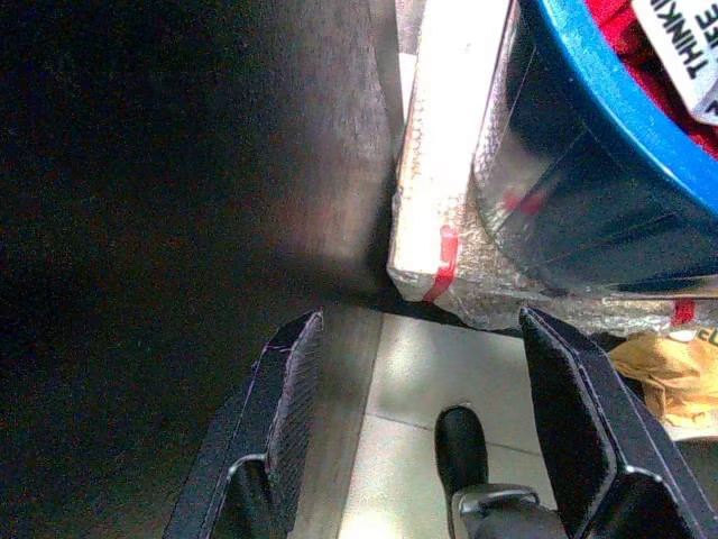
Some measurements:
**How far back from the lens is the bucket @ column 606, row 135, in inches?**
5.3 in

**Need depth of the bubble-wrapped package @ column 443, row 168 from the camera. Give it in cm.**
41.0 cm

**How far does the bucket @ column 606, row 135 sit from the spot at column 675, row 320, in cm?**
47.8 cm

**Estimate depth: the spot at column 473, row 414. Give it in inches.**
24.5 in

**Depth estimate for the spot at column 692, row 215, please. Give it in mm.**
130 mm

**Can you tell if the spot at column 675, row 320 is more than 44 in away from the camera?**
no

